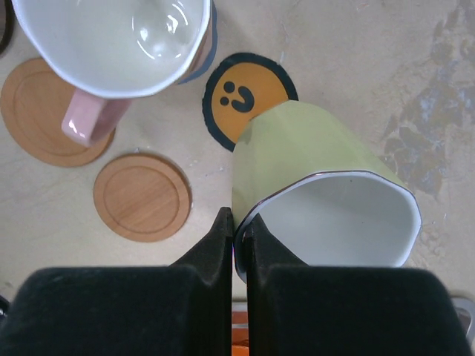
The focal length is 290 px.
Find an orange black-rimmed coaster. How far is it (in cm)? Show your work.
Pixel: (249, 83)
Edges: (205, 123), (279, 65)
Size in pixels = √((279 − 205)² + (123 − 65)²) = 94 px
True size ≈ 7.9 cm
Depth = focal length × true size ÷ size in pixels = 290 × 7.9 ÷ 94 = 24.4 cm
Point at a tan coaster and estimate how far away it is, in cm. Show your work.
Pixel: (142, 193)
Edges: (93, 198), (191, 198)
Size in pixels = 191 − 93 = 98 px
True size ≈ 9.0 cm
Depth = focal length × true size ÷ size in pixels = 290 × 9.0 ÷ 98 = 26.6 cm
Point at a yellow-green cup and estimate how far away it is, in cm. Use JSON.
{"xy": [323, 194], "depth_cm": 16.6}
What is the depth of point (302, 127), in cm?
14.6
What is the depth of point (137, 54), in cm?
21.4
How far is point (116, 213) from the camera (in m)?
0.28
